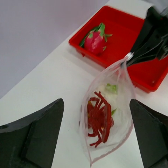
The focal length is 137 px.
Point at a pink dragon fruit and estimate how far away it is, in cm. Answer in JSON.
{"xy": [94, 38], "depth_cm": 58.7}
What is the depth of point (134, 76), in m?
0.58
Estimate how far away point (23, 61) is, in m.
0.62
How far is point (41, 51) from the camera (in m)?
0.66
